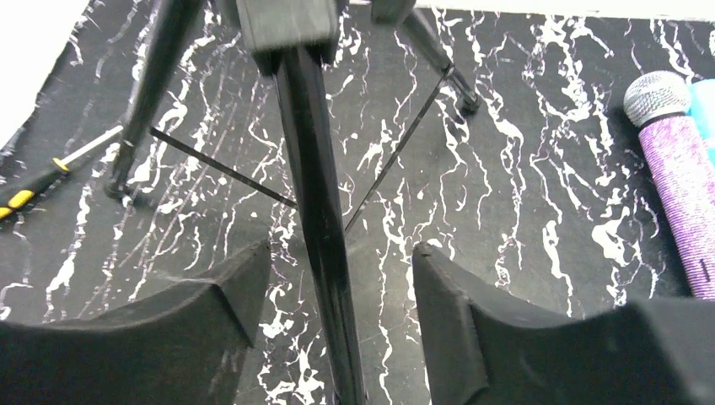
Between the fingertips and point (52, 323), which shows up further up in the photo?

In the photo, the fingertips appear further up.

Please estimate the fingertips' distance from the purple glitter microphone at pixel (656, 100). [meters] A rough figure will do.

Right now, the purple glitter microphone at pixel (656, 100) is 0.37 meters from the gripper tips.

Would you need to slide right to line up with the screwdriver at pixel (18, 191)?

no

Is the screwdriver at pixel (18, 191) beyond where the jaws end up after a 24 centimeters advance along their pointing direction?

no

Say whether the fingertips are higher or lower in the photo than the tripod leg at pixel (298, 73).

The fingertips are lower in the photo.

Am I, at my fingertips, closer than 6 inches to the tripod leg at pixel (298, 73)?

yes

